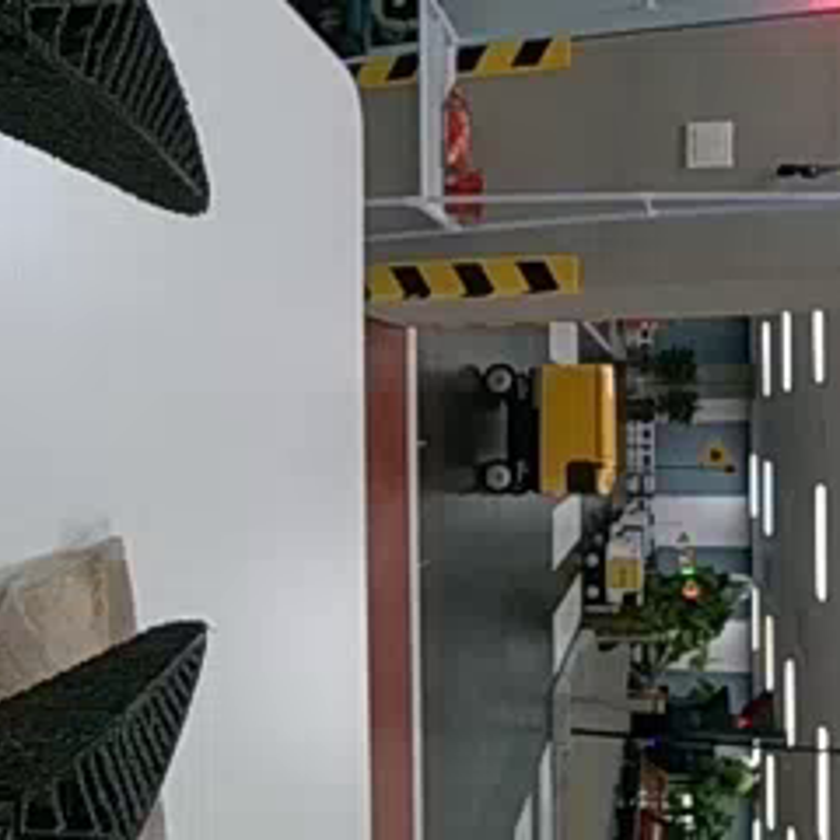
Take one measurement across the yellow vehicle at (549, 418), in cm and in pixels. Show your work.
True size ≈ 71.5 cm
Opposite edges: (549, 365), (549, 495)
Apparent size = 495 − 365 = 130 px
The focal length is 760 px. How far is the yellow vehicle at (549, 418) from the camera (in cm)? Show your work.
Distance = focal length × true size ÷ apparent size = 760 × 71.5 ÷ 130 = 418.0 cm
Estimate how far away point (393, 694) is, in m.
2.918
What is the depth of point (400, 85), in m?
2.211
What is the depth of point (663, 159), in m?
2.058
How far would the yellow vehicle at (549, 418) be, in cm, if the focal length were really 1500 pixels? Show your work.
Distance = focal length × true size ÷ apparent size = 1500 × 71.5 ÷ 130 = 825.0 cm
